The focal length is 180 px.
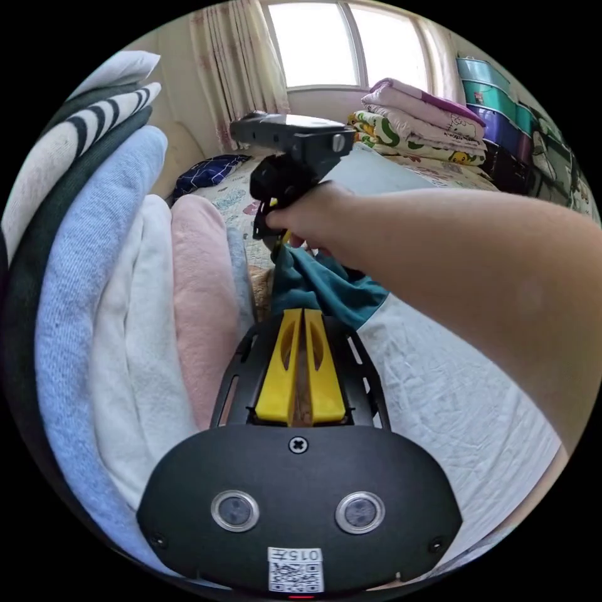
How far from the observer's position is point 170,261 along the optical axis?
143 mm

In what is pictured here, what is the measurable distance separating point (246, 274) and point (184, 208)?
5.57 inches

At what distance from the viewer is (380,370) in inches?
7.47

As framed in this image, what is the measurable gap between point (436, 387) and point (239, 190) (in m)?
0.89

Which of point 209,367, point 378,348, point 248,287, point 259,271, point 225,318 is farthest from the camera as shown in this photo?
point 259,271

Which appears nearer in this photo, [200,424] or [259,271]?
[200,424]

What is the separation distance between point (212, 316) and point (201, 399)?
6.6 centimetres

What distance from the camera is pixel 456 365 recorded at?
171mm

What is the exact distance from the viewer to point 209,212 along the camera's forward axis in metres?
0.23

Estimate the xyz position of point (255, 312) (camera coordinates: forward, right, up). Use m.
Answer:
(0.277, -0.075, -0.010)

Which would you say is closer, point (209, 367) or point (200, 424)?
point (200, 424)

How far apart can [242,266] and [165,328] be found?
182 mm

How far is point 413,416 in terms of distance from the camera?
15.5cm

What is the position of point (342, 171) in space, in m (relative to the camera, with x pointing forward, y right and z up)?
(0.600, 0.170, 0.566)

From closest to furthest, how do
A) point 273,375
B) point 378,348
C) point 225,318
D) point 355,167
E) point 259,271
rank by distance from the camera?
point 273,375 < point 225,318 < point 378,348 < point 259,271 < point 355,167

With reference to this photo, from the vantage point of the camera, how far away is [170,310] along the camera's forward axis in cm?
11.5

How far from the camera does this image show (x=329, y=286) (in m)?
0.25

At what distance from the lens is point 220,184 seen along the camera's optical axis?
0.82 meters

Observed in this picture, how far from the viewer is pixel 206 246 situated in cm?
18.0

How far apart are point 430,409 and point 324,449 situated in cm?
19.6

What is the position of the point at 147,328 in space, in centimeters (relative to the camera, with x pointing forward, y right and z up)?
(8.5, -9.8, -1.4)

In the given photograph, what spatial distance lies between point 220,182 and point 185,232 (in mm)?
1013

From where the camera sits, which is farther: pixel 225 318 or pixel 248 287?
pixel 248 287
